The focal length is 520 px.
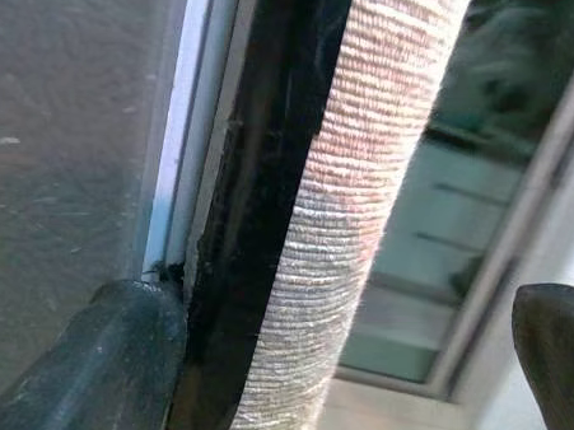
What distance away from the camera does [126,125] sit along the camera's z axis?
9.2 centimetres

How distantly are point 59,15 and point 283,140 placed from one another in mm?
41

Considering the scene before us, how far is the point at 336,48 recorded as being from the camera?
7.1 cm

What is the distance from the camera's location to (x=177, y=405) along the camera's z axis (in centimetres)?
9.4

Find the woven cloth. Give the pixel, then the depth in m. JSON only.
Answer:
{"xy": [331, 252], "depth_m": 0.090}

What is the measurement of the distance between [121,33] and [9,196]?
36 mm

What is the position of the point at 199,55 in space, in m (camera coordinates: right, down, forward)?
(-0.013, -0.025, 0.083)

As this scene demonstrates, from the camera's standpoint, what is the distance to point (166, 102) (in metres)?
0.09

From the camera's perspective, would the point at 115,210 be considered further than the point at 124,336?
Yes

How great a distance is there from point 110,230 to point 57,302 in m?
0.02

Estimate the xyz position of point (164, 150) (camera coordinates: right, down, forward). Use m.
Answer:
(-0.020, -0.010, 0.087)

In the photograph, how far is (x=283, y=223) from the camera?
0.257 feet

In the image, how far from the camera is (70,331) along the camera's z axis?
0.249 feet

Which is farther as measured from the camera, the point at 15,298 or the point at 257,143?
the point at 15,298

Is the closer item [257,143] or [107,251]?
[257,143]

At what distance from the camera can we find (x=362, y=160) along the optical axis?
8.5 centimetres

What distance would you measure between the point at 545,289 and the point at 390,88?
0.05 m

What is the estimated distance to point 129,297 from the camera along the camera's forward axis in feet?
0.28
